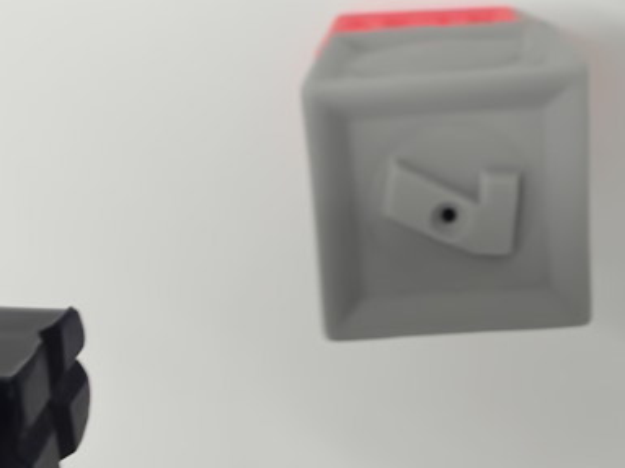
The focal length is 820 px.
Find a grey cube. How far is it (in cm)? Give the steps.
Location: (446, 128)
Edge pixels: (312, 181), (587, 164)
Span in pixels = √((587 − 312)² + (181 − 164)²) = 276 px
True span ≈ 5.2 cm
Depth = focal length × true span / span in pixels = 820 × 5.2 / 276 = 15.4 cm
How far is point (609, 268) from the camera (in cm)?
27.8
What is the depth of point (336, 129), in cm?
15.4
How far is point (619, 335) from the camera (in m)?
0.285
